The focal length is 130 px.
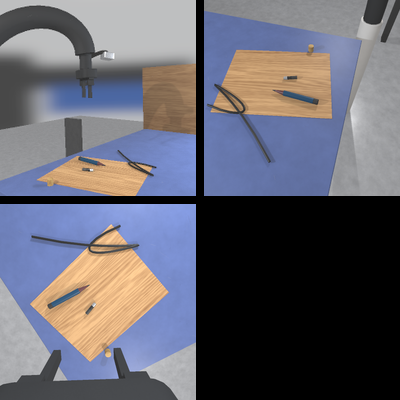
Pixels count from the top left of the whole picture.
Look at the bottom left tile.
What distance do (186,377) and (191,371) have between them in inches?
2.75

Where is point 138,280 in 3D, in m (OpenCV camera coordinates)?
(0.126, -0.068, 0.419)

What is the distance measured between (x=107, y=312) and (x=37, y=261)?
0.882 feet

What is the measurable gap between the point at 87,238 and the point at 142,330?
341mm

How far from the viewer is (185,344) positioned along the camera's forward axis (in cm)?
46.5

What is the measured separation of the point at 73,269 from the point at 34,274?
0.397 ft

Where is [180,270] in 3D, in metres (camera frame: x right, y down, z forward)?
(0.260, -0.098, 0.422)

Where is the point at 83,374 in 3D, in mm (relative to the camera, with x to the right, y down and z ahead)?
(-51, 250, 465)

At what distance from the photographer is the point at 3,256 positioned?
38.9 cm

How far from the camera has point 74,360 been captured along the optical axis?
455mm

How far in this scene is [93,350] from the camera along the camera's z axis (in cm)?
45.1

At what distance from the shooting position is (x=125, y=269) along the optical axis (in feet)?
1.352

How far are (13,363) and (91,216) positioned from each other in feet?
4.296

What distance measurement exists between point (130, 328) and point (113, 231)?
30.5cm

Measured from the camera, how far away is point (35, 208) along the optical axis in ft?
1.221

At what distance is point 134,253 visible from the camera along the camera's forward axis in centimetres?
40.5

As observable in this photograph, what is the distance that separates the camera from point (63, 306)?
0.422m

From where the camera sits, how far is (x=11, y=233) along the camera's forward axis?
1.246 ft
